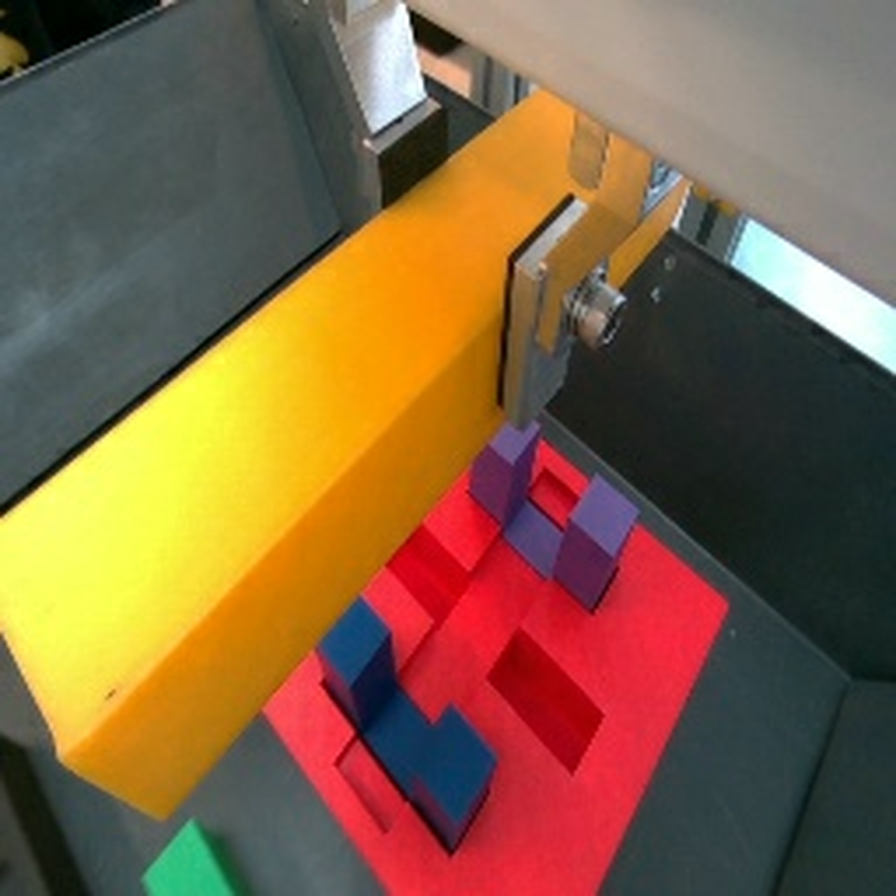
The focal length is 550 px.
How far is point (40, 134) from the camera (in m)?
0.45
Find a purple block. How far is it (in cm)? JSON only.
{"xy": [502, 474], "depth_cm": 34.1}
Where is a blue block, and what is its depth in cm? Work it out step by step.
Pixel: (456, 775)
Edges: (420, 767), (485, 791)
Apparent span = sqrt((485 - 420)**2 + (791 - 767)**2) = 69 px
Physical span ~ 3.1 cm
Distance from the camera = focal length * physical span / apparent span = 550 * 3.1 / 69 = 24.7 cm
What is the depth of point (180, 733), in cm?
9.2
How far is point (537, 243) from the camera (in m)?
0.11
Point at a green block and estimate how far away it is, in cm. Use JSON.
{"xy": [190, 862], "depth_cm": 28.9}
